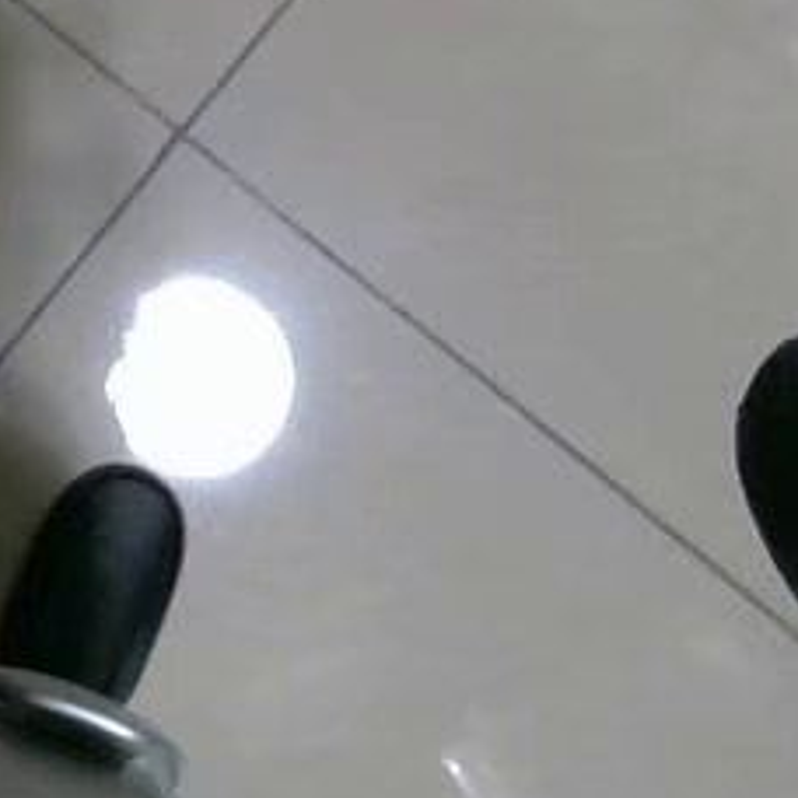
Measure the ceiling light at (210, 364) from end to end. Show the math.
Actual span ≈ 9.4 cm
Edge pixels: (162, 474), (243, 292)
Span in the image = sqrt((243 - 162)^2 + (474 - 292)^2) = 199 px
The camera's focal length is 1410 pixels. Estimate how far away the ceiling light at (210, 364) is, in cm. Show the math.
Depth = focal length * actual span / span in the image = 1410 * 9.4 / 199 = 66.6 cm
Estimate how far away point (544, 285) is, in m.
0.644
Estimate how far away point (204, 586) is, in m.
0.666
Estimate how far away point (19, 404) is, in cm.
66.2
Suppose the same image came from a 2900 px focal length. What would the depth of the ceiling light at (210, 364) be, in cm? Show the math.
Depth = focal length * actual span / span in the image = 2900 * 9.4 / 199 = 137.0 cm
